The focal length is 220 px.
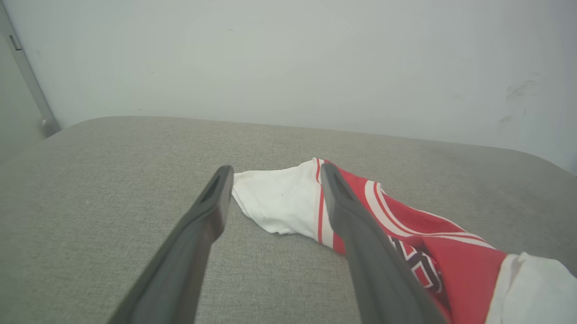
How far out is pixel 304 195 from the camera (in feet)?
0.778

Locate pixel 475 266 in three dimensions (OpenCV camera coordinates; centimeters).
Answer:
(15.1, 8.9, 16.8)

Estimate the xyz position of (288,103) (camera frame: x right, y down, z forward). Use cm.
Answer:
(0.6, -15.0, 62.8)

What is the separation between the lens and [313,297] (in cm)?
18.8

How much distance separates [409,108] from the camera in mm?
645

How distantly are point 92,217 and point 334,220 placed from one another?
27.1cm

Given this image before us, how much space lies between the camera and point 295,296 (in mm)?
187

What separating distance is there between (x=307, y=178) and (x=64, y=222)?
10.47 inches

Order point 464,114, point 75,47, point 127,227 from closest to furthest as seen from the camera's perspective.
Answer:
1. point 127,227
2. point 75,47
3. point 464,114

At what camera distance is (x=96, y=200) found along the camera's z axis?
0.811 ft

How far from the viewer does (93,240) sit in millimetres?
208

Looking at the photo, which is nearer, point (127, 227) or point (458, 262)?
point (458, 262)

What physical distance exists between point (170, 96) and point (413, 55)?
668mm

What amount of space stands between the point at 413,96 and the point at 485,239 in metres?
0.477

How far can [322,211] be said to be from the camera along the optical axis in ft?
0.722

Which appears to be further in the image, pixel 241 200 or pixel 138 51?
pixel 138 51

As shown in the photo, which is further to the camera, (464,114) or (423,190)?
(464,114)

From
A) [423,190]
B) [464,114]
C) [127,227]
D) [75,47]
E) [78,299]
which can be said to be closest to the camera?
[78,299]

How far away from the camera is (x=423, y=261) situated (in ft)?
0.593

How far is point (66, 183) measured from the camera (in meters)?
0.268

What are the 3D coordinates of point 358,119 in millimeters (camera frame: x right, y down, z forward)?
(216, -110, 659)

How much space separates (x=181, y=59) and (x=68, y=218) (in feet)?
1.530

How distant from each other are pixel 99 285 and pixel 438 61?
778 millimetres
